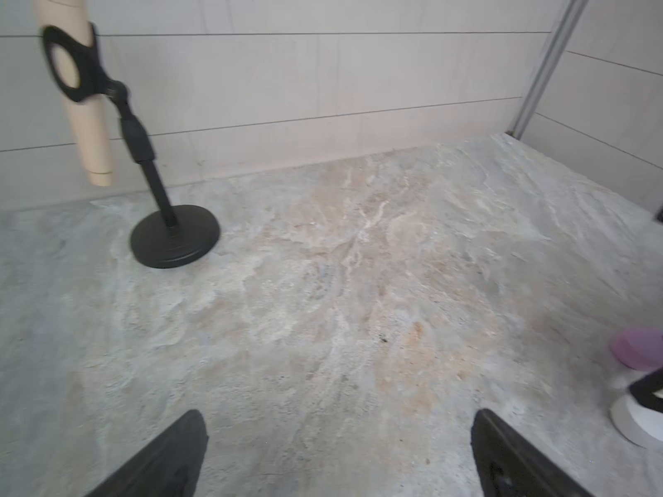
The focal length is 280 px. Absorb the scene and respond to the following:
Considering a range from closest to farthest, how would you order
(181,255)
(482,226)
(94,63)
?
(94,63)
(181,255)
(482,226)

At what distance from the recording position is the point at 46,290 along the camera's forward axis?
336 mm

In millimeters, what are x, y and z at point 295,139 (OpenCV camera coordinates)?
(-73, -202, 569)

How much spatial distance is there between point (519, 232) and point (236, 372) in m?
0.456

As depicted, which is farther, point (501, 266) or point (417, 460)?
point (501, 266)

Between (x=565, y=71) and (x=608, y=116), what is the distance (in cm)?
14.0

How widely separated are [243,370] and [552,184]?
649mm

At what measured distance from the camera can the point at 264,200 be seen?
48.2cm

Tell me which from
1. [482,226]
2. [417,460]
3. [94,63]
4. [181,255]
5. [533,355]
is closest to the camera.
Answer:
[417,460]

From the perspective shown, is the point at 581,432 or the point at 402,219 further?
the point at 402,219

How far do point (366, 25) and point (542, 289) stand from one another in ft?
1.587

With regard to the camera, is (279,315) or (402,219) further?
(402,219)

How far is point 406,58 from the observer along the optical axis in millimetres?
554

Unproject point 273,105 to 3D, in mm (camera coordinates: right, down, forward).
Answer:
(-105, -240, 518)

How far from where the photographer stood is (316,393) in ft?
0.854

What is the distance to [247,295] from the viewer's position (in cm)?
34.0

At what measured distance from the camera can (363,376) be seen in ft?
0.897

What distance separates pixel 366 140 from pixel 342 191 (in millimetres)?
185

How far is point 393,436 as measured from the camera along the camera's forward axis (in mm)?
236

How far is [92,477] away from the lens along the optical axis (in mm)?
211

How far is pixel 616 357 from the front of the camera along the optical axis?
0.294 meters

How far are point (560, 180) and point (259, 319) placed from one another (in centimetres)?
65.0

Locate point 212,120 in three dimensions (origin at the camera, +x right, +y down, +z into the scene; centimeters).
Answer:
(-20.4, -20.5, 49.6)
